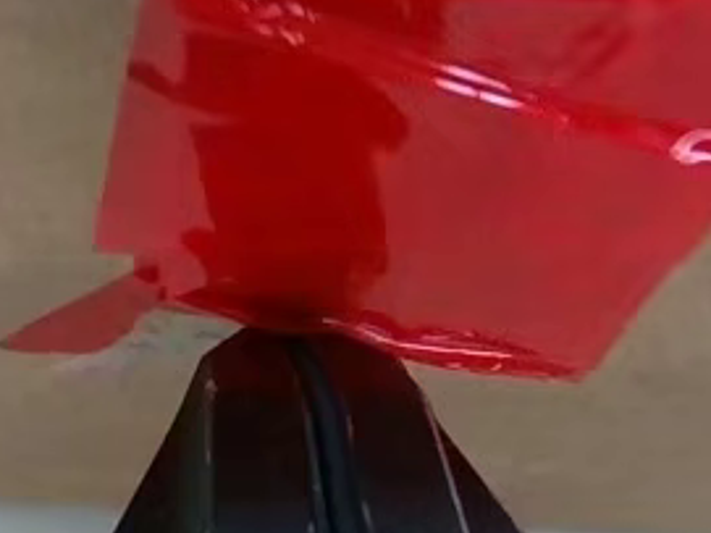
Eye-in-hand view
whats closer to the camera the spot at pixel (560, 418) or the spot at pixel (384, 500)
Answer in a sentence.
=> That would be the spot at pixel (384, 500).
need distance the spot at pixel (452, 38) to the red tape at (426, 169)
(in centimeters) Tell me briefly.
=> About 1.0 centimeters.
Calculate the distance from the spot at pixel (431, 505) to the spot at pixel (484, 489). (in centimeters) Answer in a sentence.
=> My estimate is 0.6 centimeters.
Find the distance between the spot at pixel (431, 505) and the camera. (in centimeters) Answer in a sentence.
=> The spot at pixel (431, 505) sits about 6.8 centimeters away.
From this vantage point, how far off is the red tape at (426, 169) (centimeters)? Tell me briefly.
=> 7.0 centimeters or so.
What's the depth to the spot at pixel (484, 489) (centimeters)? Answer in a sentence.
=> It's 7.2 centimeters away.
